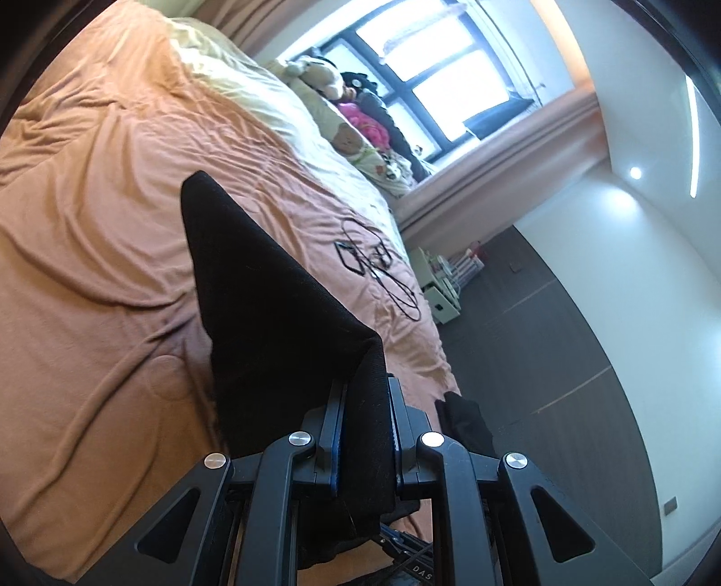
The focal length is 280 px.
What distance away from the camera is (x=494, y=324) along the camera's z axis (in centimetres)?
163.4

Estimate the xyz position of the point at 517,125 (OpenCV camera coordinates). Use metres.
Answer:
(0.929, -1.116, 1.194)

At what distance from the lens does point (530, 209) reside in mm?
1659

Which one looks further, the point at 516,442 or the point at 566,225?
the point at 566,225

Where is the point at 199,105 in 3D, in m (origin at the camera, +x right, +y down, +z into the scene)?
(-0.426, -0.542, 0.484)

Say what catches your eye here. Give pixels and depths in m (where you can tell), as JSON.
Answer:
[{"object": "black pants", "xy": [280, 316]}, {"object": "small white cabinet", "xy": [440, 293], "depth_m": 1.684}, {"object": "cream sheet", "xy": [253, 90], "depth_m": 0.664}, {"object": "window", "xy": [433, 59]}]

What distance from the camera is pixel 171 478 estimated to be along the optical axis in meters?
0.17

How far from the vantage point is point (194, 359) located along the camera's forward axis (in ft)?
0.87

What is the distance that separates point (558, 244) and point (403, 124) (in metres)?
1.62

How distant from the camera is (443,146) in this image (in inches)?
86.21

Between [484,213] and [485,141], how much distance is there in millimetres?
498

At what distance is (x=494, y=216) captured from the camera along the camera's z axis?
1.67m

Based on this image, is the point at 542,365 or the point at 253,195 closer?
the point at 253,195

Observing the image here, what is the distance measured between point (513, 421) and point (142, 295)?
5.356 ft

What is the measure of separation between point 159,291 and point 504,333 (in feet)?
5.65

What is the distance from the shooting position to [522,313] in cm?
154.0

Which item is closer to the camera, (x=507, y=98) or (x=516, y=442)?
(x=516, y=442)

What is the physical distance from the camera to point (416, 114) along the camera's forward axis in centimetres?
195.4
